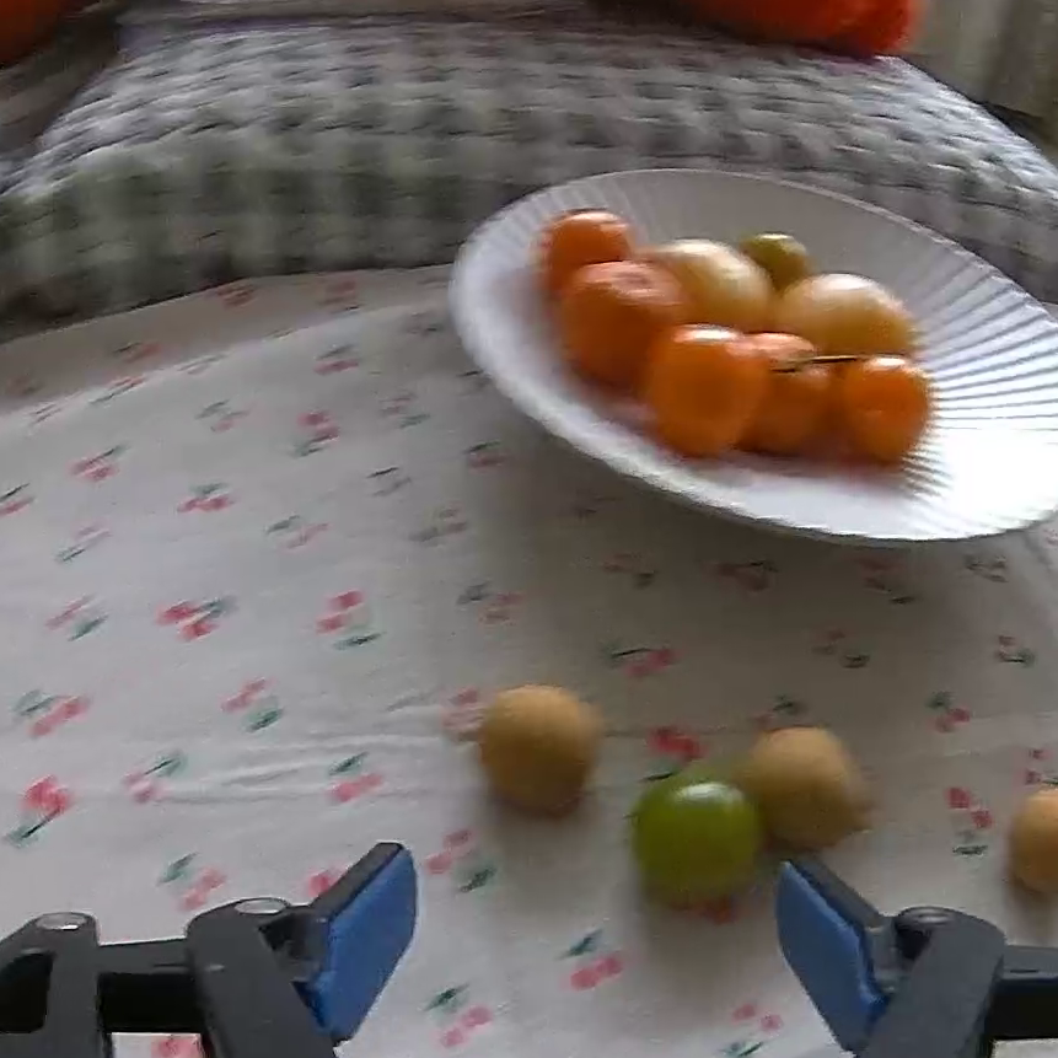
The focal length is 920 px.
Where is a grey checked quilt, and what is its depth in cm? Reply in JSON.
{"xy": [209, 151], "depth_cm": 28.5}
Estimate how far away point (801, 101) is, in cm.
36.0
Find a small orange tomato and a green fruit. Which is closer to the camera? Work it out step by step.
Small orange tomato: pixel (708, 372), depth ≈ 23.5 cm
Green fruit: pixel (694, 833), depth ≈ 18.2 cm
Compare the depths: 18.2 < 23.5
Closer to the camera: green fruit
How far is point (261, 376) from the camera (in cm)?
28.0
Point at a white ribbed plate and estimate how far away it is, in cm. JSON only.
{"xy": [1015, 439], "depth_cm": 26.2}
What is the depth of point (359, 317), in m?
0.299
